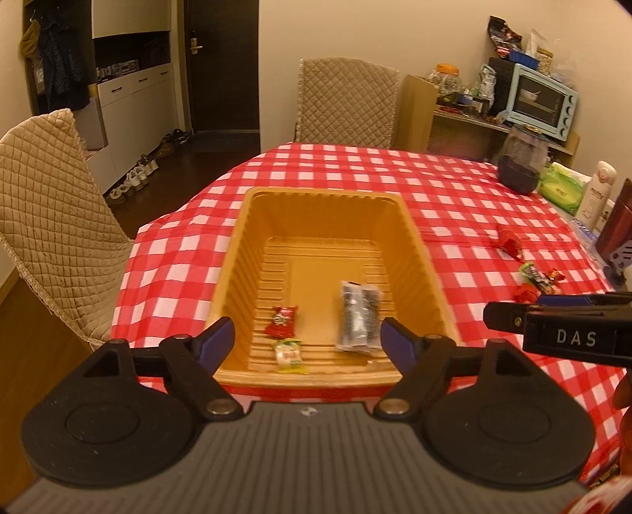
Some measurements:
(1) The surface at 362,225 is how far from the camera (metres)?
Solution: 0.405 m
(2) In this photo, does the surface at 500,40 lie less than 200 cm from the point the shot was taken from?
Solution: yes
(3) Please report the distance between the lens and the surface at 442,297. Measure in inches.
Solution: 10.0 in
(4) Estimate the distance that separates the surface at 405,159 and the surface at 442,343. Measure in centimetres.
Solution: 65.9 cm
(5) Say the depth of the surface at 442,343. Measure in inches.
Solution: 3.6 in
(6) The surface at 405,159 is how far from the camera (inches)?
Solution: 26.3 in
